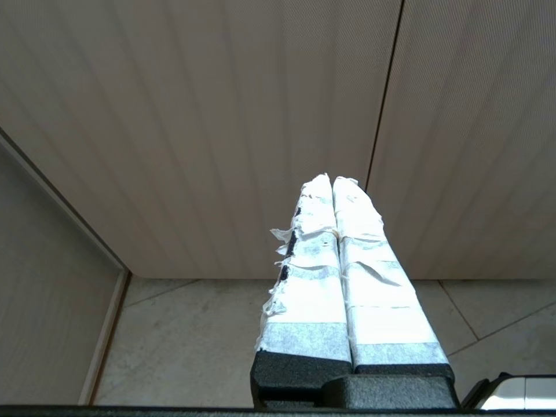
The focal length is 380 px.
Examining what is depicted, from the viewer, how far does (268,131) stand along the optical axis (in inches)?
16.22

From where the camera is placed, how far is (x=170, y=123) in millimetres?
410

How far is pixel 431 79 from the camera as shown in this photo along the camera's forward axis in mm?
345

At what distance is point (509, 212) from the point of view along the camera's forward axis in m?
0.52

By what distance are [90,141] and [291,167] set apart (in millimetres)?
232

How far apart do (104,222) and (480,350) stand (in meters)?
0.70

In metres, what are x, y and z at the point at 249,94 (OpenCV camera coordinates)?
(-0.026, -0.111, 0.373)

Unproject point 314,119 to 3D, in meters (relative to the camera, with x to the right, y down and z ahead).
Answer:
(0.039, -0.094, 0.394)

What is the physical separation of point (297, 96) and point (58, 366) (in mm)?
559

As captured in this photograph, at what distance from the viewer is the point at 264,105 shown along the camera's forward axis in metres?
0.38

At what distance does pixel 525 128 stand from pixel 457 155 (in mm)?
73

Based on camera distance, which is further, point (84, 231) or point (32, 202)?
point (84, 231)

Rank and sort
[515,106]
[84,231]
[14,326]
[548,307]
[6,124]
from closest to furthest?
[515,106], [6,124], [14,326], [84,231], [548,307]

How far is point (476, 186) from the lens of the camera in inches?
18.66

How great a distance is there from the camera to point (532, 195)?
48.5 cm

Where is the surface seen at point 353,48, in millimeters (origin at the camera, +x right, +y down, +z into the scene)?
(66, -139, 325)

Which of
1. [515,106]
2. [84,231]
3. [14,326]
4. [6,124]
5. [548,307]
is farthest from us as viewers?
[548,307]

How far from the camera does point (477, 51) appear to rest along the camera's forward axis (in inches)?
12.56

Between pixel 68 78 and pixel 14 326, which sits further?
pixel 14 326

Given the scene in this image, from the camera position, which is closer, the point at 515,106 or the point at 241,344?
the point at 515,106

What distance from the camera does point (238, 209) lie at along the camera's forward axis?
54.2cm

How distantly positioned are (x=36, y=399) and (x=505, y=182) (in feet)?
2.38

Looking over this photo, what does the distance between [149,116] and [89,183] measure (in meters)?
0.17
